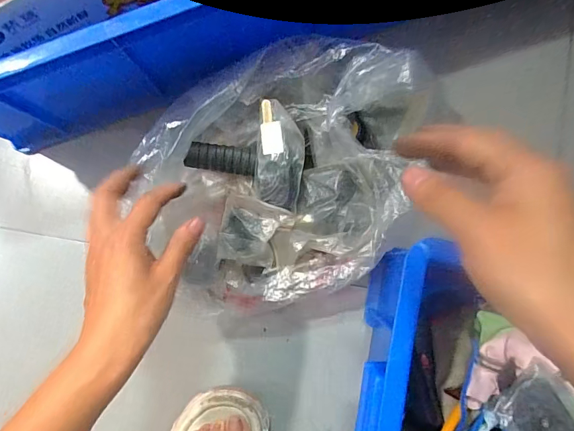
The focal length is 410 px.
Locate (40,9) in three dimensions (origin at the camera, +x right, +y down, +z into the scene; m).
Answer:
(-0.192, -0.160, 0.304)

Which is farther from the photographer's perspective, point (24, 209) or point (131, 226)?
point (24, 209)

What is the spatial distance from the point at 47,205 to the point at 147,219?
0.716 ft

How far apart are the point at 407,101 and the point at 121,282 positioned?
273mm

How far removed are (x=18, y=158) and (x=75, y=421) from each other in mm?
313

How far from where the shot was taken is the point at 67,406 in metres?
0.227

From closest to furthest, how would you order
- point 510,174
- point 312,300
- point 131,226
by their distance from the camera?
point 510,174 < point 131,226 < point 312,300

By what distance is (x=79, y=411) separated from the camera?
9.07 inches

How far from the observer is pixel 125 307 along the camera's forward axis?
0.252 metres

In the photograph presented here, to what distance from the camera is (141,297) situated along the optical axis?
0.257 m

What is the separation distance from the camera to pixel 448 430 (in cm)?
32.8

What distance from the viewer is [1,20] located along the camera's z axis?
29.6 centimetres

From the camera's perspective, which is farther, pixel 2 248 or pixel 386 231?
pixel 2 248

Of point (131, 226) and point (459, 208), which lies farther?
point (131, 226)

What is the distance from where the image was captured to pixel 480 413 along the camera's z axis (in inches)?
13.50

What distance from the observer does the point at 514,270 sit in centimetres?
17.2

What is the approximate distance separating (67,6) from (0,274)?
28.6cm

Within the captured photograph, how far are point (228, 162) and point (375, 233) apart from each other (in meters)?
0.149

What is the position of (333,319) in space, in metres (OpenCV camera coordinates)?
(0.046, 0.104, 0.414)

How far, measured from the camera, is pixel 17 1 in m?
0.291

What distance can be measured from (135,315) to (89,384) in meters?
0.047

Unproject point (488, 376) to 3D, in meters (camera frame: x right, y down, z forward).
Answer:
(0.163, 0.131, 0.346)

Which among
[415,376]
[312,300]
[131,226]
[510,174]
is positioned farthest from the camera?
[312,300]
